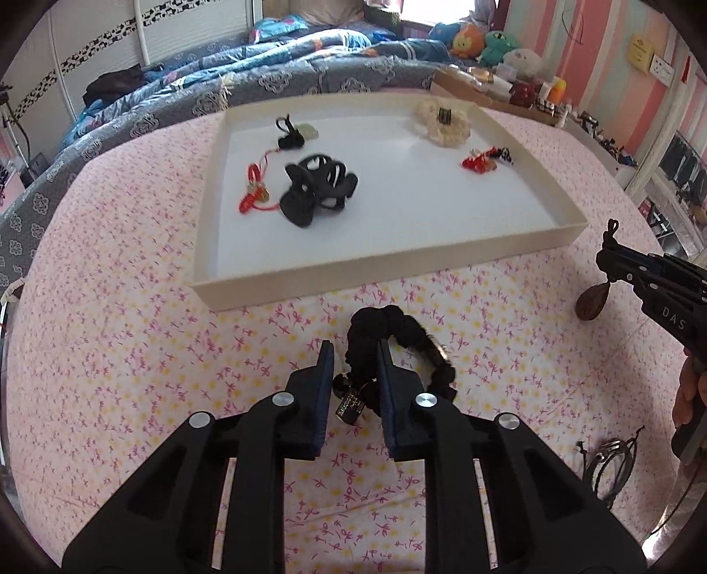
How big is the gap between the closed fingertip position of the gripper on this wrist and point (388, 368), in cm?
3.9

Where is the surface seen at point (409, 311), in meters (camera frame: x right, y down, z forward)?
(0.035, 0.018, 0.167)

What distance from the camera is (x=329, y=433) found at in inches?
4.99

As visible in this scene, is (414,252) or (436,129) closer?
(414,252)

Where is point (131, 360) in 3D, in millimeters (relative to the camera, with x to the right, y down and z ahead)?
(-148, 53, 132)

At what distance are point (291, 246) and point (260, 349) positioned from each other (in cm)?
7.5

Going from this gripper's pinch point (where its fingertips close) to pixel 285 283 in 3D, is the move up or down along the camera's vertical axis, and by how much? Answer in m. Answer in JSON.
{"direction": "up", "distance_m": 0.034}

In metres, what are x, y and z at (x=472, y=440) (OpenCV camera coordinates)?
(0.032, 0.043, 0.060)

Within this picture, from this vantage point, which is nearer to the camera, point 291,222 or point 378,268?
point 378,268

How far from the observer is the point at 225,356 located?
144 mm

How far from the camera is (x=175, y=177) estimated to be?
9.00 inches

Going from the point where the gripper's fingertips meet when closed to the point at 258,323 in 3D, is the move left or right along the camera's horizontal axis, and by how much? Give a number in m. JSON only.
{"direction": "left", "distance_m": 0.056}

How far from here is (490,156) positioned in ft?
0.89

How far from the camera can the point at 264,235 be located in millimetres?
190

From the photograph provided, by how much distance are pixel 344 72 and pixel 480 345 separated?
693 mm

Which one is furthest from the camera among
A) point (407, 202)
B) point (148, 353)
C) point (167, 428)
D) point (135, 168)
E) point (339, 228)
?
point (135, 168)

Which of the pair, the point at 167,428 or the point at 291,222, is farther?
the point at 291,222

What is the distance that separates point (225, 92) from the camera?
1.562ft

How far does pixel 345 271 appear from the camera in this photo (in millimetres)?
154

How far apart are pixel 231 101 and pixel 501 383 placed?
0.72 meters

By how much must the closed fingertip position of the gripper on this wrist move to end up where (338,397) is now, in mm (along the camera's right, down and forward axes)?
(-7, 26, 4)

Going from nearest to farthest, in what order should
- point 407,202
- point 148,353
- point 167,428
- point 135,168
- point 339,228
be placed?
1. point 167,428
2. point 148,353
3. point 339,228
4. point 407,202
5. point 135,168

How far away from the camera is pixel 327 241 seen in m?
0.19

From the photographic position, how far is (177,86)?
82.8cm

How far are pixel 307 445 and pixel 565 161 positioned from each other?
1.716 feet

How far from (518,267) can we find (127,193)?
0.40 m

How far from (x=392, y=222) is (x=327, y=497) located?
189 mm
